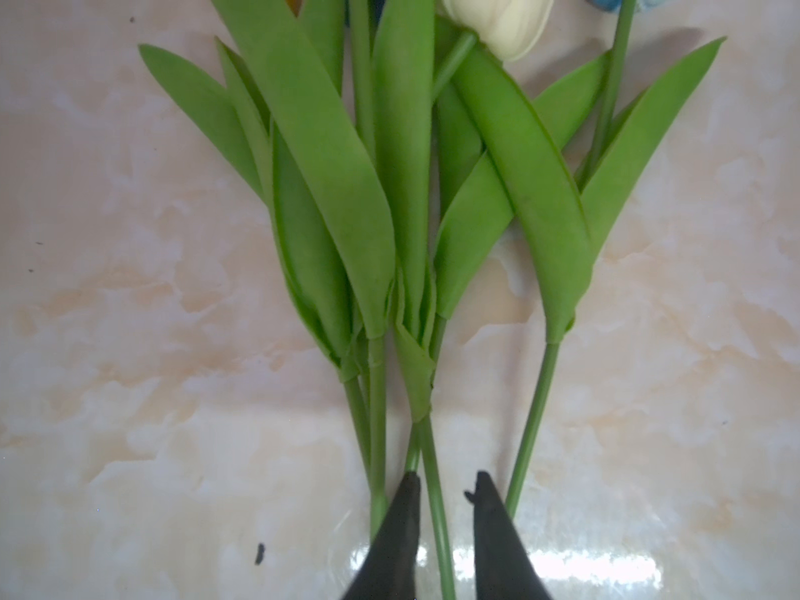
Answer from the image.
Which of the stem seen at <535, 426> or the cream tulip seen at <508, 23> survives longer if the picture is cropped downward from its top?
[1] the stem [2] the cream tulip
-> 1
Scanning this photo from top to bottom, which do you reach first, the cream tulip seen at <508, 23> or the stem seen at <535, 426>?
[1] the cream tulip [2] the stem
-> 1
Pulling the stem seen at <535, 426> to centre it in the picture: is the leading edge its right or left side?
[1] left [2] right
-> 1
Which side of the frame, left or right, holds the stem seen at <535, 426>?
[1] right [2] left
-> 1
